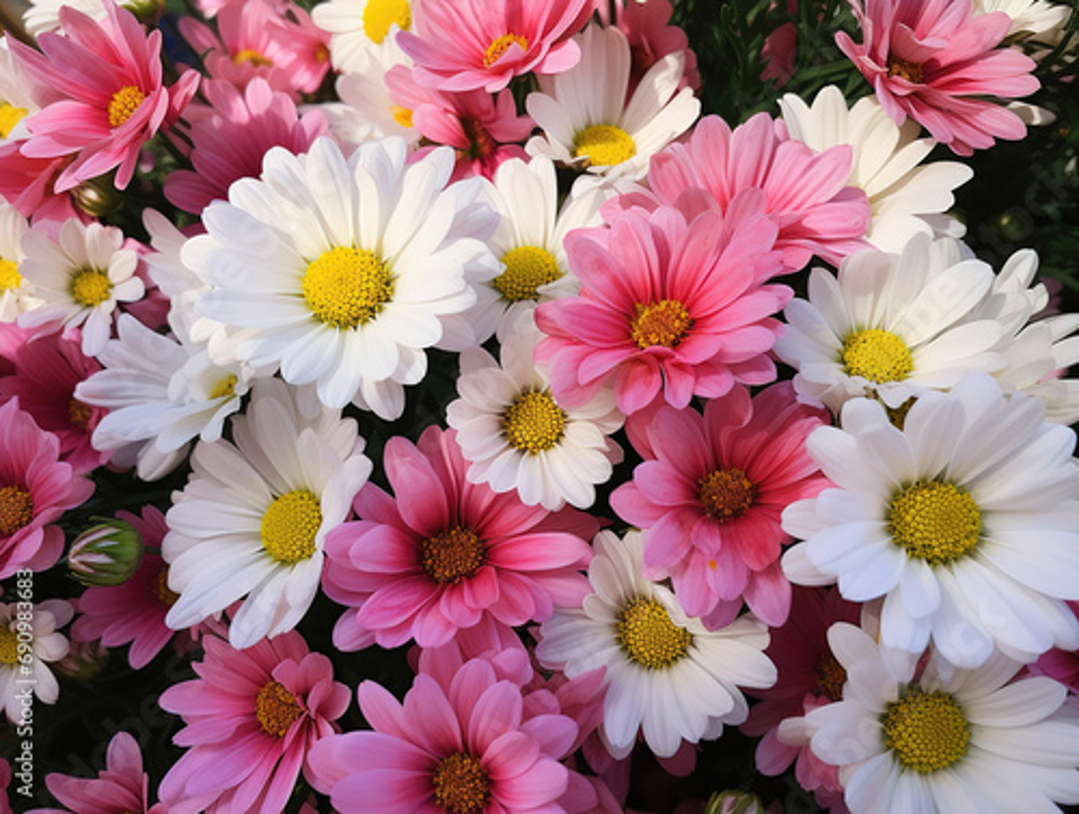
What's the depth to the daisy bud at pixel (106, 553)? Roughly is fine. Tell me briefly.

About 28 centimeters from the camera.

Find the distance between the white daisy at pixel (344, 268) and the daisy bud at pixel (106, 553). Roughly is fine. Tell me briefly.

Looks like 8 centimeters.

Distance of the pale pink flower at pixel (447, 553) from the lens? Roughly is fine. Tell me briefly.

Maybe 27 centimeters.

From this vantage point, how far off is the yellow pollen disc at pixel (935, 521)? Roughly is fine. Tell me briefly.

25 centimeters or so.

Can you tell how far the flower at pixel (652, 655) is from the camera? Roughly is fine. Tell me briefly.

27 centimeters or so.

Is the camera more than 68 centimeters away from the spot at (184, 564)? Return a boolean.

False

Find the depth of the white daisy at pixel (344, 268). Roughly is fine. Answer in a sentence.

The camera is 28 centimeters from the white daisy at pixel (344, 268).

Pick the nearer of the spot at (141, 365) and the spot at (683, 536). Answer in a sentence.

It looks like the spot at (683, 536) is nearer.

